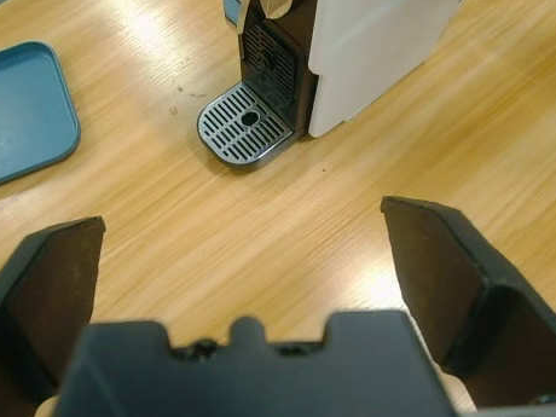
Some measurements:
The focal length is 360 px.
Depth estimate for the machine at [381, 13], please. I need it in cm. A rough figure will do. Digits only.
29

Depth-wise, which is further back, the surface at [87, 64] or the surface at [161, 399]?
surface at [87, 64]

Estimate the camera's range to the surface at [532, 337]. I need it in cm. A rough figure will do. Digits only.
7

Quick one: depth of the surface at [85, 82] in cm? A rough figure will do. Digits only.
41

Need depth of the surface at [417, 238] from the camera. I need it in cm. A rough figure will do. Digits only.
11

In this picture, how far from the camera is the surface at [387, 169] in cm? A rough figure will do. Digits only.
39

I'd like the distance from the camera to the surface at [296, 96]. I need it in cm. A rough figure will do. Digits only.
33

